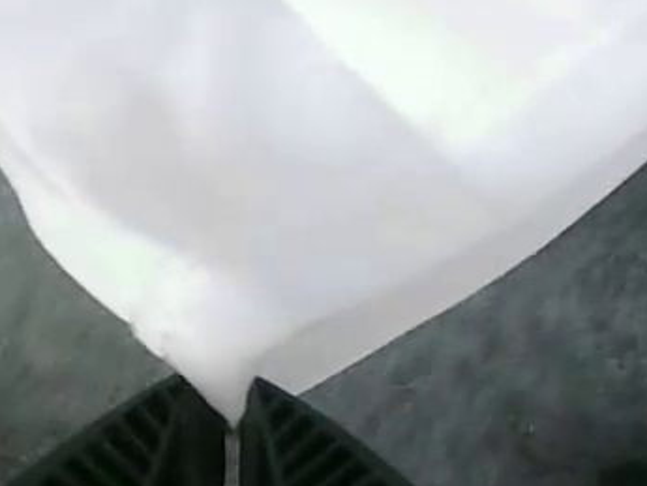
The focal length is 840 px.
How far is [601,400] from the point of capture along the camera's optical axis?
21.4cm

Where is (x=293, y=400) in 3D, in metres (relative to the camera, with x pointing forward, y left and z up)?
(0.125, 0.004, -0.023)

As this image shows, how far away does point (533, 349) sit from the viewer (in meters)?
0.208

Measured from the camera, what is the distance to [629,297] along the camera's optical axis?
0.198 meters

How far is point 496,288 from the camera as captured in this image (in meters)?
0.200

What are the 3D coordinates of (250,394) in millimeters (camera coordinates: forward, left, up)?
(130, 11, -23)

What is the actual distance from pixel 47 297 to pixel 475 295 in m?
0.105

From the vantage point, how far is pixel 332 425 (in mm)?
118

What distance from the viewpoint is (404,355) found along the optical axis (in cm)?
21.1

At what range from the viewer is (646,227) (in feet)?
0.621

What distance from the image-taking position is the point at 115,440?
0.110m

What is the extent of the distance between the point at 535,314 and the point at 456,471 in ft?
0.176

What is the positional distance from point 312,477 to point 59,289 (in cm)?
11.9

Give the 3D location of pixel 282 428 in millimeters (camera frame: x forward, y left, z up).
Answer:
(118, 6, -26)

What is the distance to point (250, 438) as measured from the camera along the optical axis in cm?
12.1
